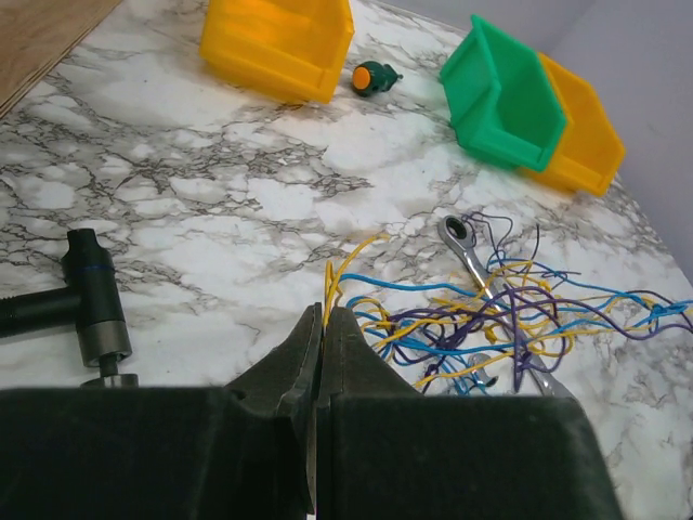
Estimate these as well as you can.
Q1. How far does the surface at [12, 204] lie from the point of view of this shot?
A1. 9.8 inches.

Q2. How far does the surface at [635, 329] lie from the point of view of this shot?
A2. 20.2 inches.

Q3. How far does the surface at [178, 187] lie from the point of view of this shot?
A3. 12.2 inches.

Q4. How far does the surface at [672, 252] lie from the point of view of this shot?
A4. 27.0 inches.

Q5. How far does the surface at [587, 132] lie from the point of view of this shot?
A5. 24.3 inches.

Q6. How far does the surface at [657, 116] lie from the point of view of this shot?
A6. 27.5 inches.

